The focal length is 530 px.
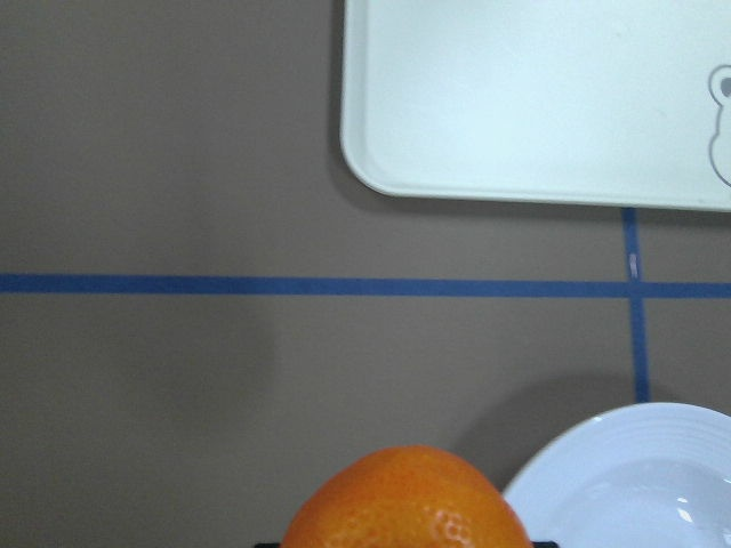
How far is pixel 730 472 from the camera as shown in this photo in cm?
28.2

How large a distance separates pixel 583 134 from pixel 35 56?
0.325 meters

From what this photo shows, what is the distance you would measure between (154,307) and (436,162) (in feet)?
0.586

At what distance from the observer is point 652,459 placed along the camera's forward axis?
27.6 cm

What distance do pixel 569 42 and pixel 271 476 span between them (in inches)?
12.80

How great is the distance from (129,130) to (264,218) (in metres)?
0.088

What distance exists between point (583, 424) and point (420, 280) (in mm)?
112

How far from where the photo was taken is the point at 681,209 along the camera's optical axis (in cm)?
34.2

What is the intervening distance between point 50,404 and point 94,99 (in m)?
0.164

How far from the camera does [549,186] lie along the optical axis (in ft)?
1.065

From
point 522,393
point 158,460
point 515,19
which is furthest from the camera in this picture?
point 515,19

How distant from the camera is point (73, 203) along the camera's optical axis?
11.02 inches

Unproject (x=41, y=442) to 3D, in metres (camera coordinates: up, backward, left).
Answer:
(-0.081, -0.258, 0.158)

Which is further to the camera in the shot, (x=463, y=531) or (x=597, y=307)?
(x=597, y=307)

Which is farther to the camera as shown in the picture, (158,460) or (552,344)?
(552,344)

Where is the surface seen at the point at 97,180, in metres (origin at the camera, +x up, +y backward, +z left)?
(0.052, -0.284, 0.144)

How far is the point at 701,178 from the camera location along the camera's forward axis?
0.347m

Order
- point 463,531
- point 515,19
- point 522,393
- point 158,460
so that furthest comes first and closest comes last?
point 515,19 > point 522,393 > point 158,460 > point 463,531

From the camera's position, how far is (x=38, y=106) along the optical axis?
0.286 meters

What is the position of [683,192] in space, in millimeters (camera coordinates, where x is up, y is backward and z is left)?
(54, -340, -204)

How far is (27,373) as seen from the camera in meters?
0.262

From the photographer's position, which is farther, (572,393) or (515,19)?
(515,19)

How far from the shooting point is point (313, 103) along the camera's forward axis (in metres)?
0.312
